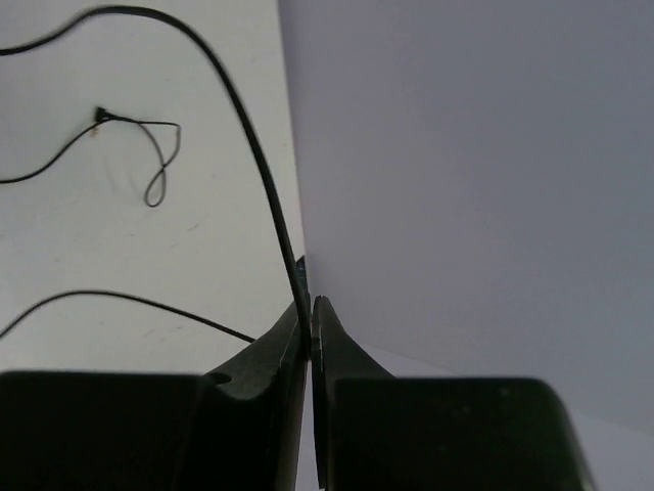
Q: Estimate how far from the lens the spot at <616, 224> is. In centimeters, please. Return JSON.
A: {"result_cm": 47.2}
Q: Give me the direct distance from the spot at <616, 224> to the spot at <345, 258>. In centimeters, please. Return JSON.
A: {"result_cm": 39.5}
Q: Need to know if the spot at <590, 233> is further from the camera than the spot at <164, 47>. Return JSON.
A: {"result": true}
Q: Is the spot at <345, 258> more in the foreground than the spot at <151, 112>? Return JSON.
A: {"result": false}
Q: Where along the depth axis is the spot at <414, 84>, counting from the camera in centimeters? Return JSON.
A: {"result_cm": 51.0}
Q: Quick one: depth of the spot at <470, 390> in centimeters? Return JSON.
A: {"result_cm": 3.4}
Q: Measure how far the spot at <590, 233> and the spot at <151, 112> are from each other. In centimeters, please. Return JSON.
A: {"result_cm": 52.9}
